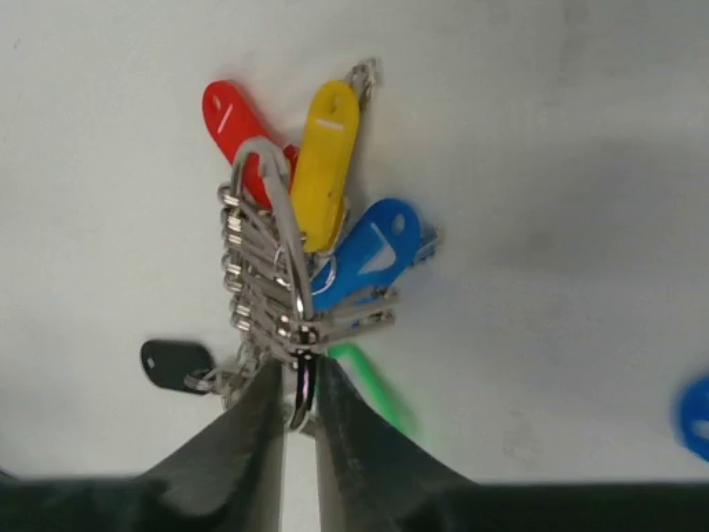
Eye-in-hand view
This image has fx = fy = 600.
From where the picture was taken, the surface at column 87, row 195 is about 252 mm away.
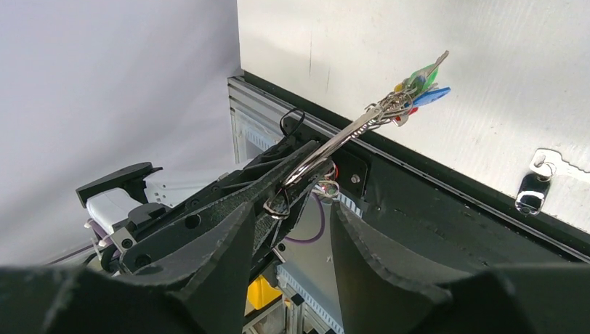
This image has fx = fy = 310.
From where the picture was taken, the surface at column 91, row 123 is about 582 mm away.
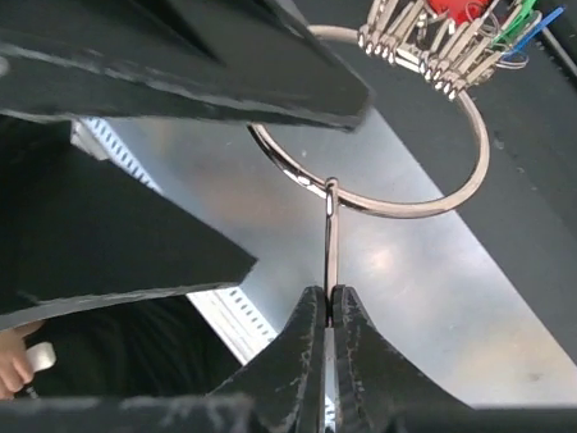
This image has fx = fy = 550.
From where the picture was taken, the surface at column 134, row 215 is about 206 mm away.
